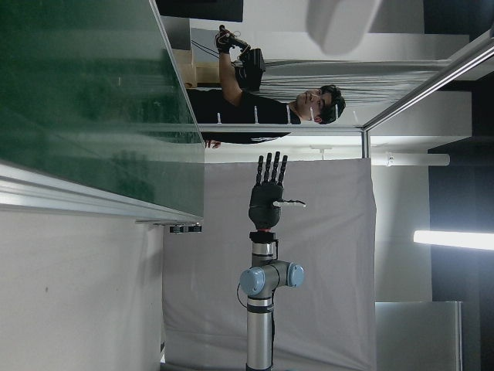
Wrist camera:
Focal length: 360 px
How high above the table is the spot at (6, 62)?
~0 mm

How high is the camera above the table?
~106 mm

